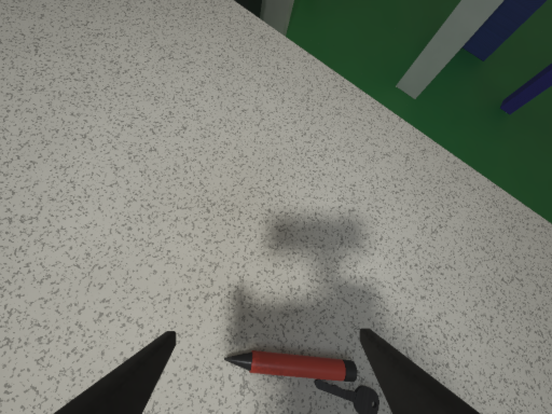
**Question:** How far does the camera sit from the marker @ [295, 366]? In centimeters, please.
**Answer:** It's 19 centimeters away.

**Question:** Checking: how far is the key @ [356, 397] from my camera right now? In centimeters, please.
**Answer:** Maybe 19 centimeters.

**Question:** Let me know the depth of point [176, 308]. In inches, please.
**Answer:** 8 inches.

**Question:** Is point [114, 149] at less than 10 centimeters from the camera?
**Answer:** No.

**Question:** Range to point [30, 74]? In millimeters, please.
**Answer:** I'd say 250 millimeters.

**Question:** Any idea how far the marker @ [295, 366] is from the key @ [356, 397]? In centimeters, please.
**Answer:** Just about 6 centimeters.

